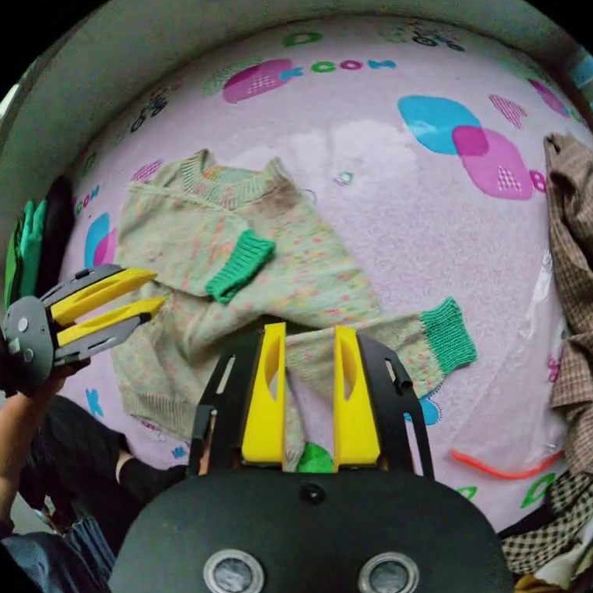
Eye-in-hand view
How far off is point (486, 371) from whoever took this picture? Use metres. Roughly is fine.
0.18 metres.

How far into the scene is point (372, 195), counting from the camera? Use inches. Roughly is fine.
9 inches.

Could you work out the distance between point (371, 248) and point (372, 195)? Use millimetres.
61 millimetres.

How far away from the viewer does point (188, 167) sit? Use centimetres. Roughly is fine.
27 centimetres.

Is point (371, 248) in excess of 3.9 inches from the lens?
Yes.

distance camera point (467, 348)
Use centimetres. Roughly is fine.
18 centimetres.

